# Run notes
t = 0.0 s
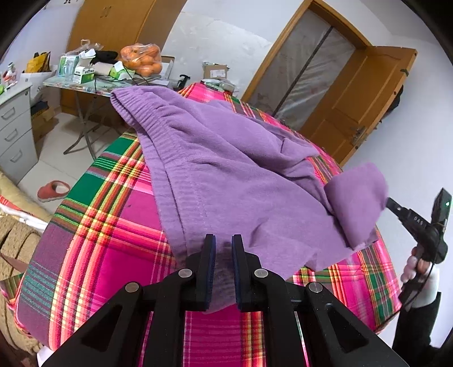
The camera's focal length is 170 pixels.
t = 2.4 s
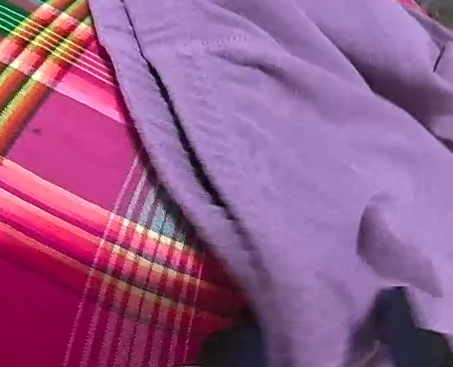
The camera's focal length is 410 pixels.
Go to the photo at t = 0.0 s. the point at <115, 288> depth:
3.6 in
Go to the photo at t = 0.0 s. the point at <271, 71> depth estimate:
59.3 in
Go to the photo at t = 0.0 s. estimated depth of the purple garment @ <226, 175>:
7.6 in
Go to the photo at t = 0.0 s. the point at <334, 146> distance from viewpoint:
46.6 in
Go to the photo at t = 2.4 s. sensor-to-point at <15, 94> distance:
5.1 in
